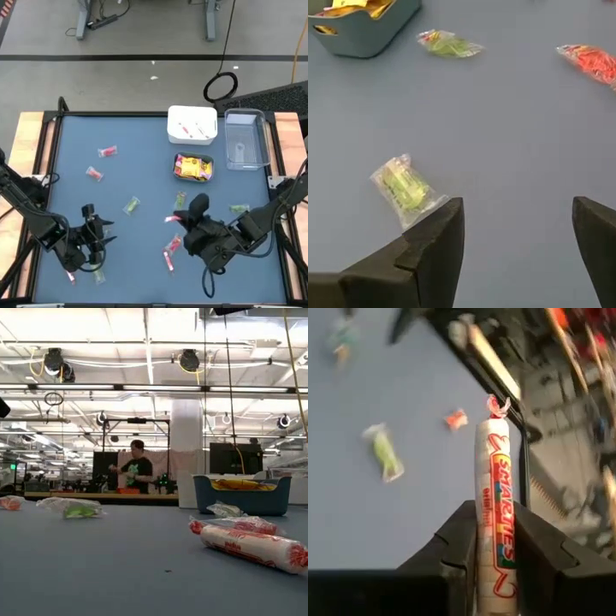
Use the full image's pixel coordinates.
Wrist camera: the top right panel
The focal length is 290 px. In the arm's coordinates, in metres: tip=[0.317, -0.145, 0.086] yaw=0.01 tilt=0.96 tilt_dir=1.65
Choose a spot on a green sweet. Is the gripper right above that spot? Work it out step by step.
Green sweet: pixel (403, 185)
Going straight down, the gripper lands at: (520, 274)
Offset right in the picture ≈ -0.085 m
Offset up in the picture ≈ 0.064 m
Picture right, in the arm's axes = (cos(yaw), sin(yaw)) = (cos(0.01), sin(0.01)) = (1.000, 0.010)
Picture up, in the arm's axes = (-sin(yaw), cos(yaw)) = (-0.010, 1.000)
Move = offset right × picture right + offset up × picture up = -0.085 × (1.000, 0.010) + 0.064 × (-0.010, 1.000) = (-0.086, 0.063) m
Goal = tip + move = (0.317, -0.145) + (-0.086, 0.063) = (0.231, -0.082) m
Length of the move = √((-0.086)² + 0.063²) = 0.107 m
Lined up (within 0.02 m)? 0.107 ≥ 0.02, so no
